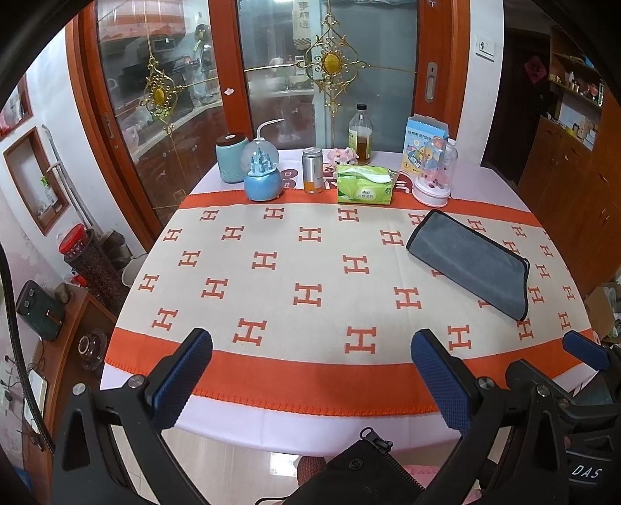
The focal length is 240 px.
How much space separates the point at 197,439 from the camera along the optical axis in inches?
31.55

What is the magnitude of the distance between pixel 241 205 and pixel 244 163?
11.0 centimetres

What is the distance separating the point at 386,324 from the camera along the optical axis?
1.189 ft

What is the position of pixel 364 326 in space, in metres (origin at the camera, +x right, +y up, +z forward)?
(0.088, -0.100, 0.363)

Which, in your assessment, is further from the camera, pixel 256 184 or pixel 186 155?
pixel 186 155

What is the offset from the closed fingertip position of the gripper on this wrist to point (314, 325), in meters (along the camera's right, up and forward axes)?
(0.009, -0.063, 0.239)

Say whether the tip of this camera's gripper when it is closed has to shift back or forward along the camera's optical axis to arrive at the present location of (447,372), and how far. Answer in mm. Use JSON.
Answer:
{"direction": "back", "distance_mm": 57}

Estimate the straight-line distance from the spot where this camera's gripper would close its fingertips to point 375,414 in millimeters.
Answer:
239

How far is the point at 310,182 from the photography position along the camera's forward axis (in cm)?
59.2

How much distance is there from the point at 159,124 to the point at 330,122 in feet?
2.47

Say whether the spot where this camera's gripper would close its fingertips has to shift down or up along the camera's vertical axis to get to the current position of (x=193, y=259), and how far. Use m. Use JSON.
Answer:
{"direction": "up", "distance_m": 0.042}

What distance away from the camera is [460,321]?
350mm

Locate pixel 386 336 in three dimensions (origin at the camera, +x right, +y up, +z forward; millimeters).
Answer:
(121, -115, 348)

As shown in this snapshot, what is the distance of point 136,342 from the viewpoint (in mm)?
346

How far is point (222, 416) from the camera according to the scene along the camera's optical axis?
275 millimetres

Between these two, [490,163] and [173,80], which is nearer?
[173,80]

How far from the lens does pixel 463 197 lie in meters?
0.60

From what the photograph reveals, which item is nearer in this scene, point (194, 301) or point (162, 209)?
point (194, 301)

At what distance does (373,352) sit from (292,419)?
15.3 centimetres

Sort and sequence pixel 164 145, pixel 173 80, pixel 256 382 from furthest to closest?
pixel 164 145, pixel 173 80, pixel 256 382

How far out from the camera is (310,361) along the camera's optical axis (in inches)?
13.00

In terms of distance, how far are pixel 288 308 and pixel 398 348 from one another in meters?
0.19

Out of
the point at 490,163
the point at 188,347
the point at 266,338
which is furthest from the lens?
the point at 490,163

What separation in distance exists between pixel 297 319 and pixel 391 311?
0.16 meters

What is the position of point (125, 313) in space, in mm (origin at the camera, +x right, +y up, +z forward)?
(-386, -106, 387)

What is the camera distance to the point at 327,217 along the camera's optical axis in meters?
0.54

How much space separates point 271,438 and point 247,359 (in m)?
0.13
